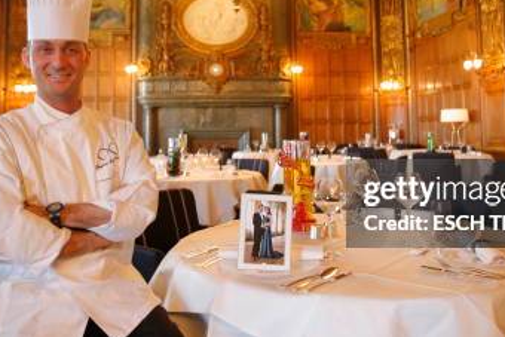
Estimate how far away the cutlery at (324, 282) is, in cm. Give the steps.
Edges: (299, 291), (348, 271)
Actual size ≈ 15.3 cm
Size in pixels = sqrt((348 - 299)^2 + (291 - 271)^2) = 53 px
Focal length ≈ 500 px
Depth = focal length * actual size / size in pixels = 500 * 15.3 / 53 = 144.3 cm
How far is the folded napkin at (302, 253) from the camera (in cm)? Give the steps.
Edges: (217, 253), (326, 253)
Actual size ≈ 37.6 cm
Size in pixels = 326 - 217 = 109 px
Depth = focal length * actual size / size in pixels = 500 * 37.6 / 109 = 172.5 cm
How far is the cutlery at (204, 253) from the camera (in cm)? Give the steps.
Edges: (184, 255), (220, 250)
Actual size ≈ 13.3 cm
Size in pixels = sqrt((220 - 184)^2 + (255 - 250)^2) = 36 px
Depth = focal length * actual size / size in pixels = 500 * 13.3 / 36 = 184.7 cm
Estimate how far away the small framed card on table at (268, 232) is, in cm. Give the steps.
Edges: (265, 193), (265, 271)
Actual size ≈ 26.0 cm
Size in pixels = 271 - 193 = 78 px
Depth = focal length * actual size / size in pixels = 500 * 26.0 / 78 = 166.7 cm
